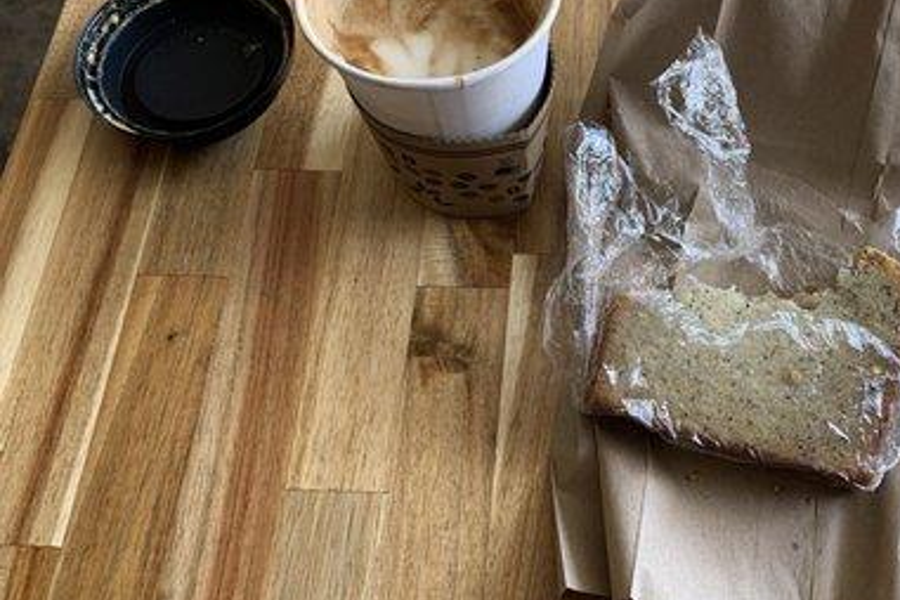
How far apart, point to point, are the clear plastic wrap located at x=787, y=303 and the slice of bread located at x=766, y=369? Answer: 3.0 cm.
Estimate how far from the lens the clear plastic wrap located at x=787, y=303 is. Answer: 58.9 cm.
From where this photo was taken, how far away is the slice of bread located at x=766, y=369? Answer: 57.3 cm.
